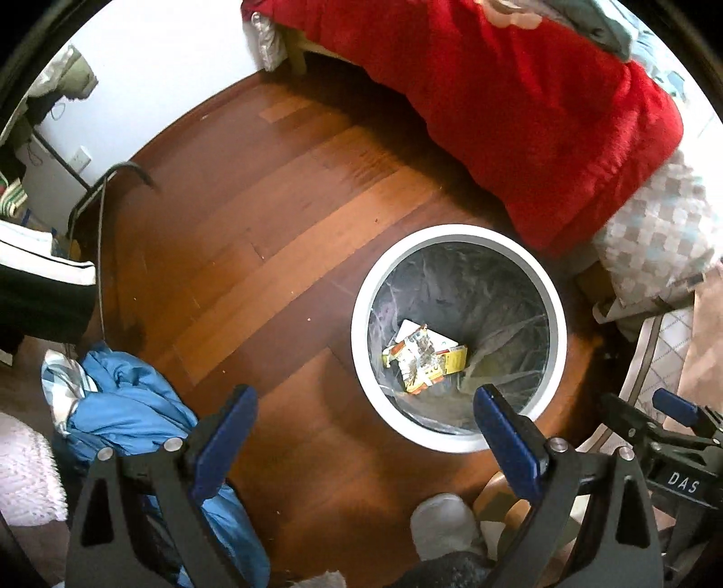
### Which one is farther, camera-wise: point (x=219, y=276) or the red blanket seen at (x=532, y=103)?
point (x=219, y=276)

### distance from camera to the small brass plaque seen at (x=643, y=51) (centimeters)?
small brass plaque not found

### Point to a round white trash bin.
(x=452, y=231)

